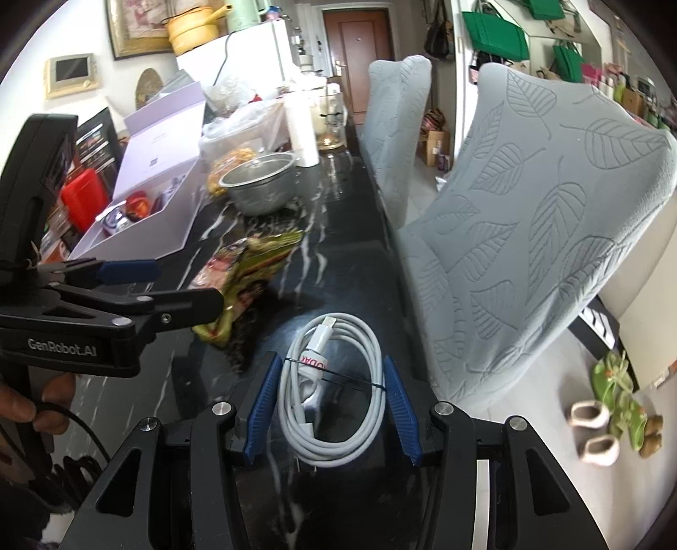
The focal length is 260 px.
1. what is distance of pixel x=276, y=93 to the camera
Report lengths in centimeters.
It's 85.7 centimeters away.
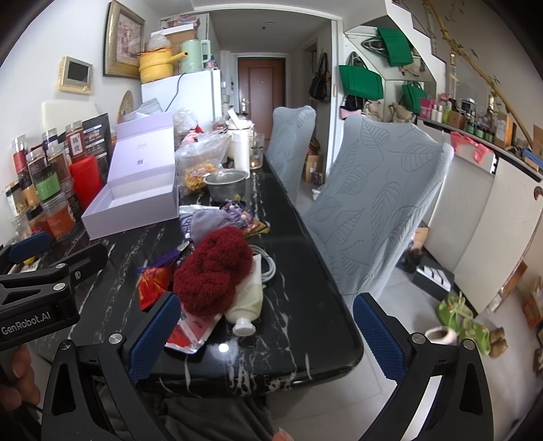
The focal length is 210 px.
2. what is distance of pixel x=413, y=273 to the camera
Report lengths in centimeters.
It's 119.1 centimeters away.
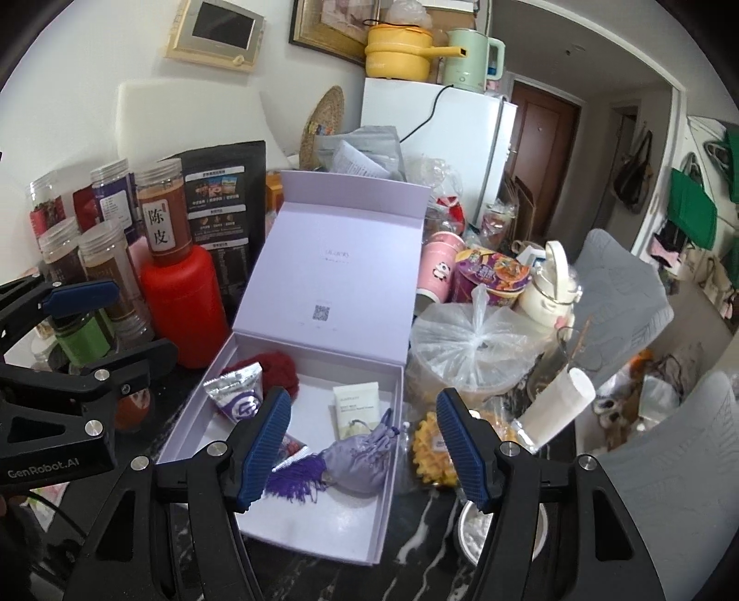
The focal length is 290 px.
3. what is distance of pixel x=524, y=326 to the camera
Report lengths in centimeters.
It's 30.5 centimeters away.
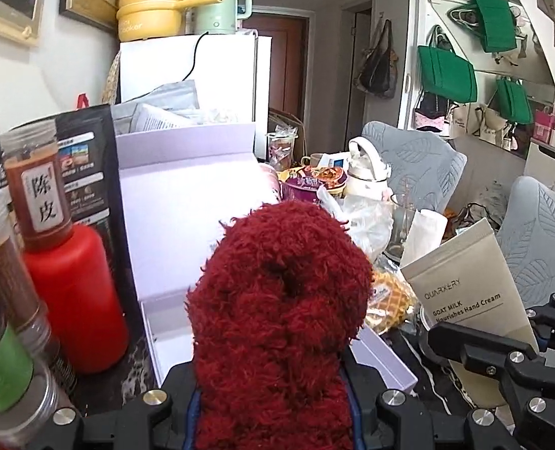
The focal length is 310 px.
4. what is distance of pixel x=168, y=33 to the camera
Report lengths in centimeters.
It's 84.2 centimeters away.
